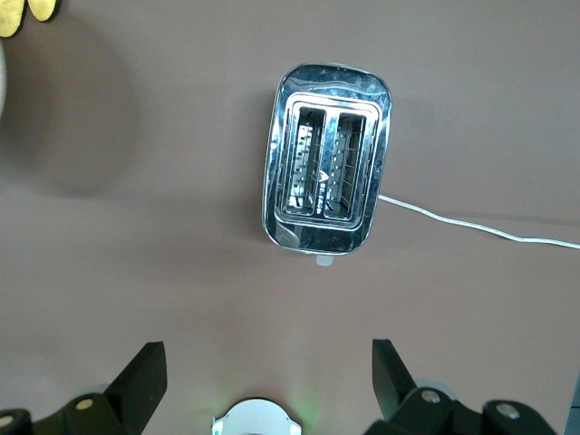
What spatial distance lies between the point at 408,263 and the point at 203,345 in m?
0.442

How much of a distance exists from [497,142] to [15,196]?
0.890 metres

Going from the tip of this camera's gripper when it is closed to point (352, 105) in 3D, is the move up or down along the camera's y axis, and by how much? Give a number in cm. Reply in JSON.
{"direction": "up", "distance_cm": 20.5}

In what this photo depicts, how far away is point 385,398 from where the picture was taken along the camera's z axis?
0.128 metres

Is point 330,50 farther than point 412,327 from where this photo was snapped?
No

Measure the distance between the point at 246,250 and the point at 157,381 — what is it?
0.532 meters

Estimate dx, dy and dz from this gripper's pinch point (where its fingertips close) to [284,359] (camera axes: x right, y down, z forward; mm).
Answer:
(-6, 229, 557)

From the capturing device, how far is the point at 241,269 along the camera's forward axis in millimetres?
679

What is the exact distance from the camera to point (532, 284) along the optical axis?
69.4 cm

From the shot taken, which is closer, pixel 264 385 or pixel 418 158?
pixel 418 158

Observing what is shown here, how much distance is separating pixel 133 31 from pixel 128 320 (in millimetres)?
536

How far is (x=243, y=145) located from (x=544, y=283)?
64.9cm

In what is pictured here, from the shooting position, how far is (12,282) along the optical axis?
2.219 feet

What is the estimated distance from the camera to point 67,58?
595 millimetres

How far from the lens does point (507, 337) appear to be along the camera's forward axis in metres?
0.718

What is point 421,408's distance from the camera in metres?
0.099

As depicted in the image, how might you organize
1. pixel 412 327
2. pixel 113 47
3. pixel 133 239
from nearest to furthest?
pixel 113 47, pixel 133 239, pixel 412 327

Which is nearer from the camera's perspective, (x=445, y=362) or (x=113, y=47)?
(x=113, y=47)

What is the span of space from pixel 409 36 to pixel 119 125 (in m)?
0.530

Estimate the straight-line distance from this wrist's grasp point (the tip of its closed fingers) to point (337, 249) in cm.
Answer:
32.9

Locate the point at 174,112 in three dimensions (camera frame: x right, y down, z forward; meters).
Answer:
(-0.208, -0.188, 0.617)

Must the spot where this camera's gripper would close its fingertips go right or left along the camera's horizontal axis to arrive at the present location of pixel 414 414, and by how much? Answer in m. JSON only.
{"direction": "right", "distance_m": 0.045}

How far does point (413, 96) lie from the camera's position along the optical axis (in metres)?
0.618

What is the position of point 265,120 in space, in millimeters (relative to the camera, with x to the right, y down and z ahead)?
(-48, -175, 623)

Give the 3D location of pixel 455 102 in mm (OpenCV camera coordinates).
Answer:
(291, -208, 622)

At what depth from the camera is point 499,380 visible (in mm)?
738

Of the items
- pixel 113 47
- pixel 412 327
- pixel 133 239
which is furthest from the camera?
pixel 412 327
